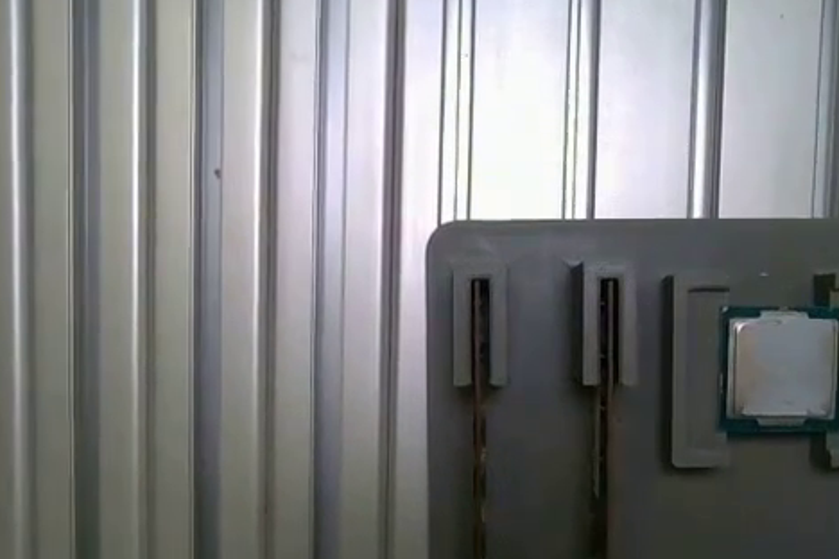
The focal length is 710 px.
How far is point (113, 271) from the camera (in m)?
0.226
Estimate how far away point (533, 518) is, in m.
0.220
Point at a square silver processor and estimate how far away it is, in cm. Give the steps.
Pixel: (782, 352)
Endpoints: (783, 310), (783, 423)
Size in the image = 423 - 310 = 113 px
True size ~ 3.3 cm
Distance from the camera = focal length * true size / size in the image = 710 * 3.3 / 113 = 20.7 cm
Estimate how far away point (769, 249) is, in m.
0.214
